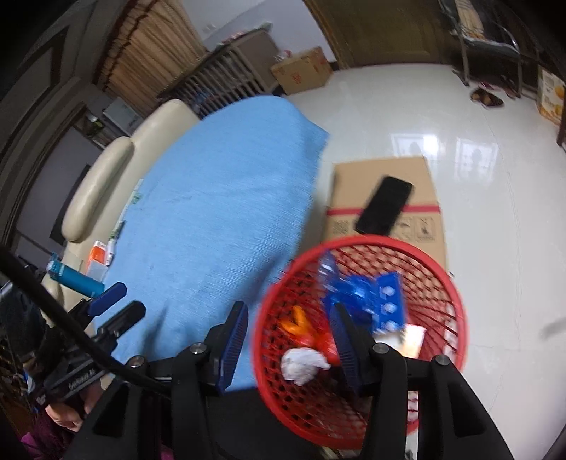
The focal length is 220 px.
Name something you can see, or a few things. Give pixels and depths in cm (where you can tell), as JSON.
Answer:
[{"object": "knotted blue plastic bag", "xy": [334, 283], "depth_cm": 23.5}, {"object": "crumpled white paper wad", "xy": [302, 361]}, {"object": "black phone", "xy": [384, 205], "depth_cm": 38.9}, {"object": "round red plastic mesh basket", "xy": [439, 280]}, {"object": "teal cylindrical bottle", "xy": [76, 280]}, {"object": "brown cardboard box", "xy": [357, 184], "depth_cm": 44.6}]

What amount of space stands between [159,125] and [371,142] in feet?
3.907

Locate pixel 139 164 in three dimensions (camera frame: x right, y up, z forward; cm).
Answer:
(-68.9, 40.0, 79.6)

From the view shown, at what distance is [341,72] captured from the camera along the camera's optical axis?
1.780 m

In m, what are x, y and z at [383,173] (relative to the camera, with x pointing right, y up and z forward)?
(0.211, 0.164, 0.423)

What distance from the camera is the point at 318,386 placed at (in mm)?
267

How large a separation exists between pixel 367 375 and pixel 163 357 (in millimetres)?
301

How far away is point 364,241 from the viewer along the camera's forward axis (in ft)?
0.801

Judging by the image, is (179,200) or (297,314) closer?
(297,314)

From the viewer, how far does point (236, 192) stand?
328mm

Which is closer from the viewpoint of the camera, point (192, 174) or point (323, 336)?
point (323, 336)

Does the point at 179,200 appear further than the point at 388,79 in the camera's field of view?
No

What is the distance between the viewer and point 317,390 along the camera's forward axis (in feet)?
0.848

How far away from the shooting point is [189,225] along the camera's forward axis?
1.176ft

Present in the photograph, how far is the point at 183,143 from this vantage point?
67.7 centimetres

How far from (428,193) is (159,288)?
537 millimetres

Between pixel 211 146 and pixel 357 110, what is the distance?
135.5 cm

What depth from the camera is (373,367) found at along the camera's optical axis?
0.068 m
